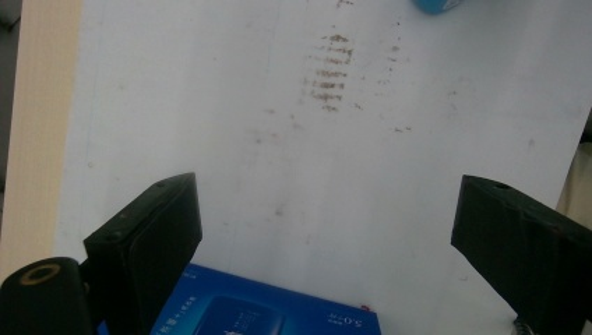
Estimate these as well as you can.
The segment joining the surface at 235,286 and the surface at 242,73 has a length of 209 mm.
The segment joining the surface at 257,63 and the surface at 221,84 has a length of 41 mm.
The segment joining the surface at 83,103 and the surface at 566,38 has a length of 466 mm.
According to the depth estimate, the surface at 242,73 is 296 mm from the camera.
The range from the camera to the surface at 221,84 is 299 mm.
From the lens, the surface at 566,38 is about 262 mm away.
